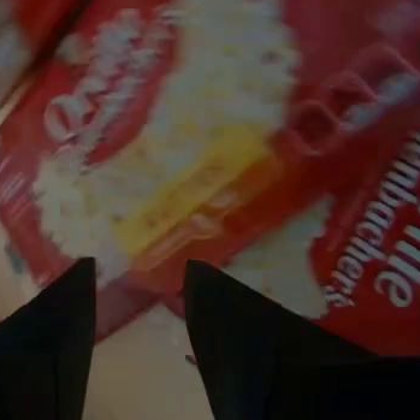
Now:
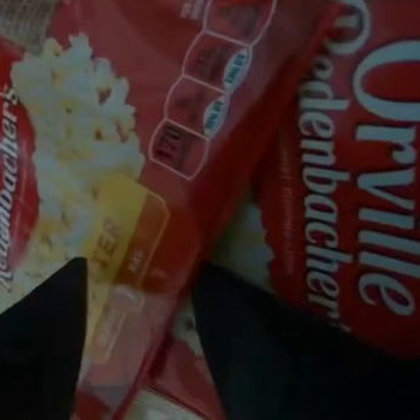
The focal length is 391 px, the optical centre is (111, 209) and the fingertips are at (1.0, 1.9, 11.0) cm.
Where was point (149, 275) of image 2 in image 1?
[232, 215]
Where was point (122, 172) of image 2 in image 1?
[251, 127]
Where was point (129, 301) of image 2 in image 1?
[200, 230]
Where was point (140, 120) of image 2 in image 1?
[294, 91]
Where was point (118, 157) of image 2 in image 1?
[256, 113]
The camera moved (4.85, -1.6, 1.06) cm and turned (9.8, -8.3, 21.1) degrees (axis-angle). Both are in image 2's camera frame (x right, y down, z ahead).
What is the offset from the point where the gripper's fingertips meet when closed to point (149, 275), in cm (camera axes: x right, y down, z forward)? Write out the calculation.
In image 1: (232, 215)
Lens distortion: small
Corrected for the turn = (232, 215) rotated by (-9.8, 8.3, -21.1) degrees = (304, 225)
Disparity in x = 304 - 149 = 155 px
Pixels from centre = 304 - 111 = 193 px
Depth = (focal length * move right - pixels from centre * move ahead) / disparity = (391 * 4.85 - 193 * 1.06) / 155 = (1896.35 - 204.58) / 155 = 1691.77 / 155 = 10.9 cm
Right of the camera = (x - centre x) * depth / focal length = (149 - 111) * 10.9 / 391 = 1.1 cm
Down from the camera = (y - centre y) * depth / focal length = (275 - 209) * 10.9 / 391 = 1.8 cm
From the fingertips = (right, down, depth) - fingertips = (1.1, 1.8, 10.9) - (1.0, 1.9, 11.0) = (0.1, -0.1, -0.1) cm
Would closing now pinch that exact spot? yes
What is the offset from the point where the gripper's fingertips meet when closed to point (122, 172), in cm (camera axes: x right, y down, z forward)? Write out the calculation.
In image 1: (251, 127)
Lens distortion: small
Corrected for the turn = (251, 127) rotated by (-9.8, 8.3, -21.1) degrees = (283, 135)
Disparity in x = 283 - 122 = 161 px
Pixels from centre = 283 - 111 = 172 px
Depth = (focal length * move right - pixels from centre * move ahead) / disparity = (391 * 4.85 - 172 * 1.06) / 161 = (1896.35 - 182.32) / 161 = 1714.03 / 161 = 10.6 cm
Right of the camera = (x - centre x) * depth / focal length = (122 - 111) * 10.6 / 391 = 0.3 cm
Down from the camera = (y - centre y) * depth / focal length = (172 - 209) * 10.6 / 391 = -1.0 cm
From the fingertips = (right, down, depth) - fingertips = (0.3, -1.0, 10.6) - (1.0, 1.9, 11.0) = (-0.7, -2.9, -0.4) cm
Would closing now pinch that exact spot? no
